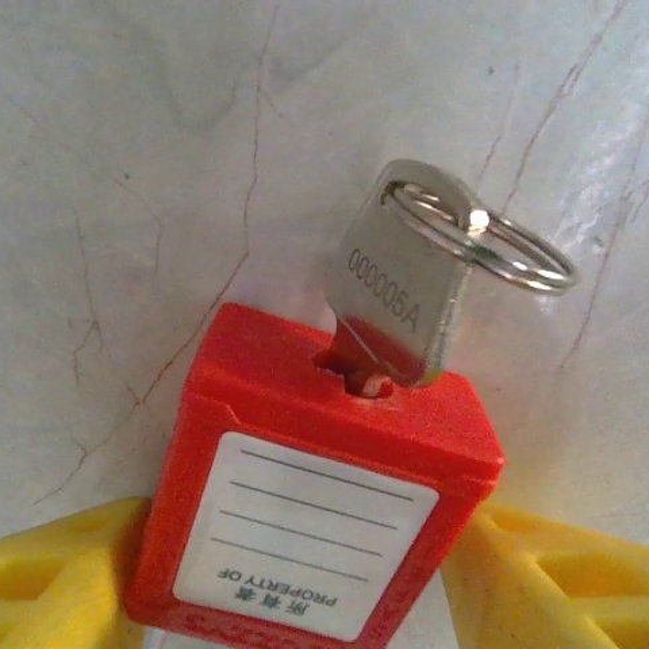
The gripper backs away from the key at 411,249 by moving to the left.
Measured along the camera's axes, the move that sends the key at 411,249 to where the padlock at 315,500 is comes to 1.0 cm left, 2.9 cm down and 0.7 cm forward.
